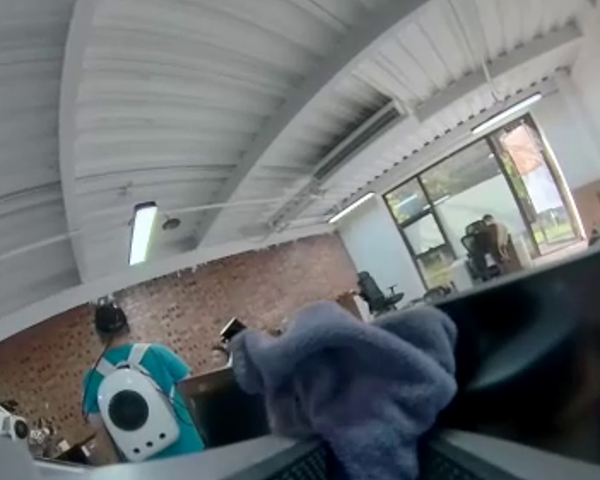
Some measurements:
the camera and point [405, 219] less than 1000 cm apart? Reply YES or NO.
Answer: YES.
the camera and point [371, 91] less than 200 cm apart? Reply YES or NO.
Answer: NO.
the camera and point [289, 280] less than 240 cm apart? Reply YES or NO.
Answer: NO.
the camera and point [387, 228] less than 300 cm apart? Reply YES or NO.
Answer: NO.
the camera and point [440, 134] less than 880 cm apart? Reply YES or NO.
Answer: YES.
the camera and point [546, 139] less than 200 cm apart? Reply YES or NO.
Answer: NO.
